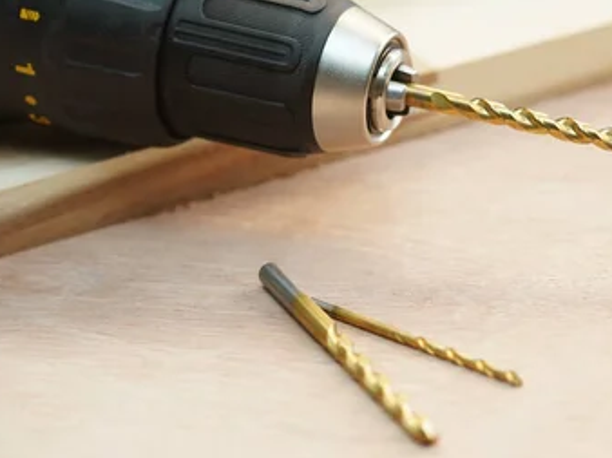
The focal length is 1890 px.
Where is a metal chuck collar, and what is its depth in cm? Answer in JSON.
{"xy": [361, 84], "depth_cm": 43.7}
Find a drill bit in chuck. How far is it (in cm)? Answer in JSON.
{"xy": [535, 122], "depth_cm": 44.2}
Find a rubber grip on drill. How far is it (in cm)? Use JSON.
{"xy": [247, 57], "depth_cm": 44.3}
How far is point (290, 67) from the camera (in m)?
0.439
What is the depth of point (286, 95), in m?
0.440
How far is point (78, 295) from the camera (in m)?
0.458
